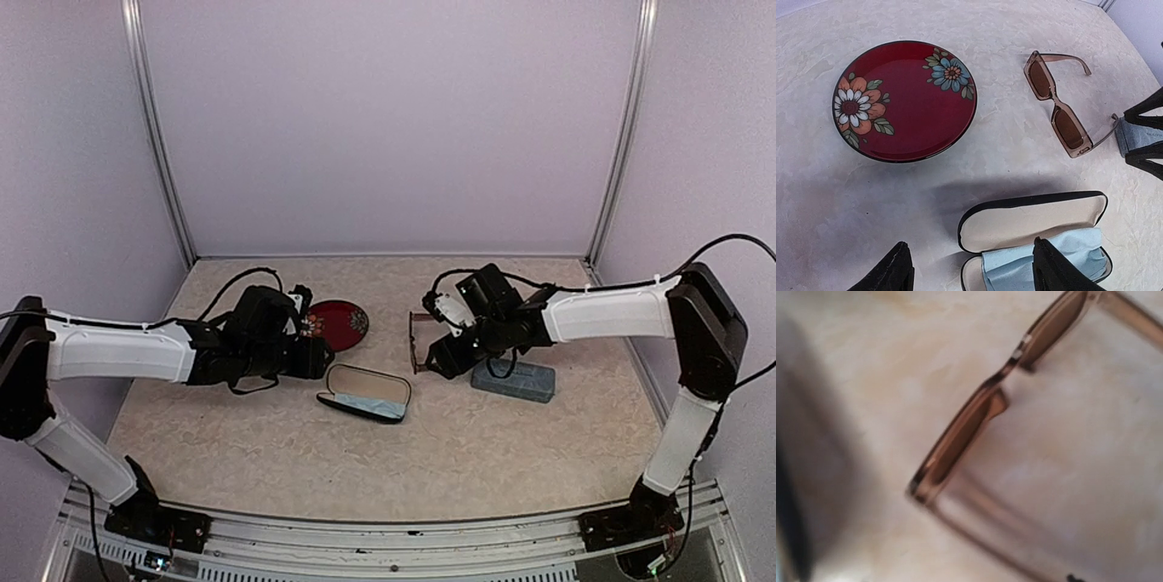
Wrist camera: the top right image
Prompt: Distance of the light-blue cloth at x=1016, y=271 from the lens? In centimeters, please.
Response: 16.9

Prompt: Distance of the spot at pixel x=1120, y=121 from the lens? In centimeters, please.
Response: 27.7

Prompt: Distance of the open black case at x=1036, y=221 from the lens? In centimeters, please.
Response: 18.6

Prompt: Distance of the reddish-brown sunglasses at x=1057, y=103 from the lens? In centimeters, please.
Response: 23.8

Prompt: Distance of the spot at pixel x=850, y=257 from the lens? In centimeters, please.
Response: 15.9

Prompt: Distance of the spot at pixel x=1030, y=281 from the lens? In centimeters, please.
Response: 15.6

